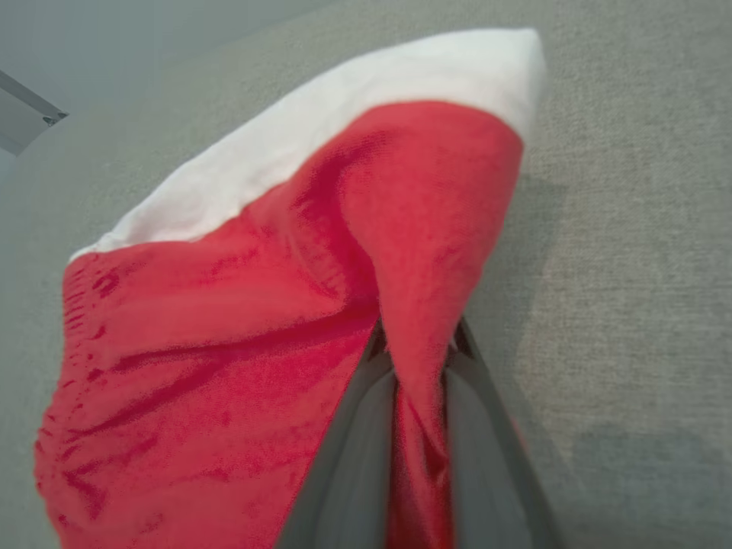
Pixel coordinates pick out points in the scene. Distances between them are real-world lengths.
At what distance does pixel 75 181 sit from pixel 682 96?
40.3 centimetres

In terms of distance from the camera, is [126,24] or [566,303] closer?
[566,303]

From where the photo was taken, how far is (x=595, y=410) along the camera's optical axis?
3.89 inches

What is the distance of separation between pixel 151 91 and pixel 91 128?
79 mm

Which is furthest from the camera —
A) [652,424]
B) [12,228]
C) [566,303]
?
[12,228]

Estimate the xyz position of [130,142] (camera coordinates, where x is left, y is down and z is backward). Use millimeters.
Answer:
(182, -103, -305)

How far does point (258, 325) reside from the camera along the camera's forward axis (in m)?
0.12

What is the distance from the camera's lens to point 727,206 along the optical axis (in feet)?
0.33

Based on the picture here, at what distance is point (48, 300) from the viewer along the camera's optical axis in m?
0.26

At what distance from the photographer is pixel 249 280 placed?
0.409 feet

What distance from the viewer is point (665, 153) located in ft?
0.38

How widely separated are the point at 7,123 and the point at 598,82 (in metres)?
1.13

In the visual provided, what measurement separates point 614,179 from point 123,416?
185 millimetres

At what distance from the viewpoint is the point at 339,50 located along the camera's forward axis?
9.00 inches

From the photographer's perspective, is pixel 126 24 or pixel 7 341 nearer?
pixel 7 341

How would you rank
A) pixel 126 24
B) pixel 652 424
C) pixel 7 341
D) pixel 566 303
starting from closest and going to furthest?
pixel 652 424, pixel 566 303, pixel 7 341, pixel 126 24

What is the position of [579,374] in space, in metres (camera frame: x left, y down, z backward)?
(-0.062, 0.029, -0.103)

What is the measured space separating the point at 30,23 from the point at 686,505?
1033mm

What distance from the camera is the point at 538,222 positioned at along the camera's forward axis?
0.13 m

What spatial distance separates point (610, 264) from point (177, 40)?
79.9 centimetres

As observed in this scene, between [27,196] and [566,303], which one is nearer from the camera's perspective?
[566,303]

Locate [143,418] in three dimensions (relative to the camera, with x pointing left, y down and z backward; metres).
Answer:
(0.073, 0.048, -0.130)

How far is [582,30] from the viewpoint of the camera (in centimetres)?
15.1
